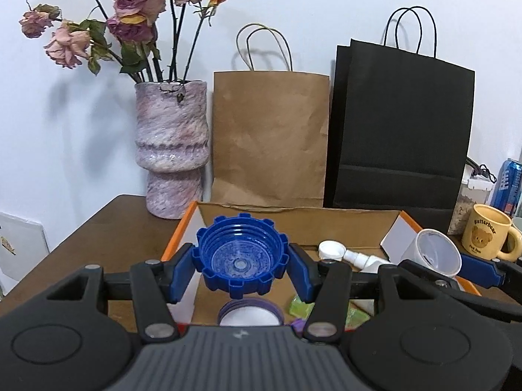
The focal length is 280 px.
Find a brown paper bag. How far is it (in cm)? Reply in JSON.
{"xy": [269, 117], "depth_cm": 47.5}
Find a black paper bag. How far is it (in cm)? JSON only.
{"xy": [399, 128], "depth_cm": 40.0}
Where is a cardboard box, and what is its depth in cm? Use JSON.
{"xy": [384, 234], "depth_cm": 41.8}
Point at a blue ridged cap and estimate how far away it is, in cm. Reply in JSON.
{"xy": [240, 254], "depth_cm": 15.7}
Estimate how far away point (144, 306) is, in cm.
7.1
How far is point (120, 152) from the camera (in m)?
0.600
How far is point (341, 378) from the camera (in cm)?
4.2
